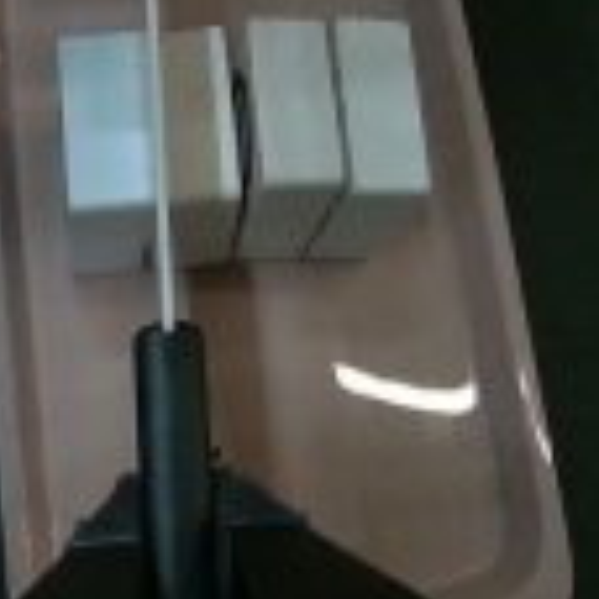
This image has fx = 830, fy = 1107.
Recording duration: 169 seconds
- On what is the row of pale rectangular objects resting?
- On a pinkish-brown tray
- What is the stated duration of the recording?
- 169 seconds
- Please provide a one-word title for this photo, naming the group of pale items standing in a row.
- Blocks
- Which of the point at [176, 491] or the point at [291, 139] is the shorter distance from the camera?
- the point at [176, 491]
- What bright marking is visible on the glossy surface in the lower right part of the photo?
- A slightly curved white streak of reflected light is visible there.
